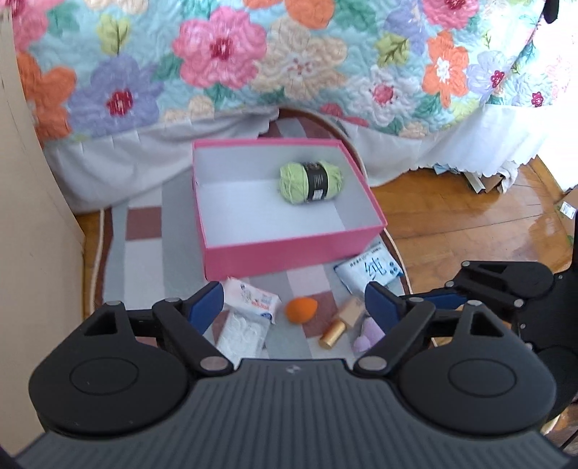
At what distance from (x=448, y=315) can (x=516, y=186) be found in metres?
1.51

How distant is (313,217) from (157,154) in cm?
31.8

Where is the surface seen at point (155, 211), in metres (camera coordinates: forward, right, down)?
(0.436, -0.241, -0.020)

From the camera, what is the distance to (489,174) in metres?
0.59

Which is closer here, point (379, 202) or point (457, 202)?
point (379, 202)

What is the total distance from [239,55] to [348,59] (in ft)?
0.58

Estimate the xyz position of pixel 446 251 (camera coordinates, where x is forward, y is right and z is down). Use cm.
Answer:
(59.4, 38.7, 7.1)

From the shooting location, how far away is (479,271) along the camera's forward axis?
0.17 m

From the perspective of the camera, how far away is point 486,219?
747mm

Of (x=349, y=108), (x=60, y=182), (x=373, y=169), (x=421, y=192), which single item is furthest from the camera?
(x=421, y=192)

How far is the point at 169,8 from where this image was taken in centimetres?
28.3

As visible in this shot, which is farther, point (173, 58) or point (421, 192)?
point (421, 192)

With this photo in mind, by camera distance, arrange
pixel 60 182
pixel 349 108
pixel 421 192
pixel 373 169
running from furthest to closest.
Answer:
1. pixel 421 192
2. pixel 373 169
3. pixel 349 108
4. pixel 60 182

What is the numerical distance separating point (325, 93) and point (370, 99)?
3.36 inches

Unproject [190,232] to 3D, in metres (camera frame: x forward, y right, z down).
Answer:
(0.434, -0.171, 0.015)

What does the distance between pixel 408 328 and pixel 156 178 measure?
48.9 cm

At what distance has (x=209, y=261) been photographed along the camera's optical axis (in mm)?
335

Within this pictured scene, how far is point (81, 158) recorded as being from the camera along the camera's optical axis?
322 mm

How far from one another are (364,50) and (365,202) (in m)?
0.27

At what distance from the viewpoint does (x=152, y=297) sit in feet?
1.16

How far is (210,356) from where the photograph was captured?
0.06 metres

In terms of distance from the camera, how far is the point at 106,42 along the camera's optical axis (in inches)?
9.19

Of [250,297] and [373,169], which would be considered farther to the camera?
[373,169]
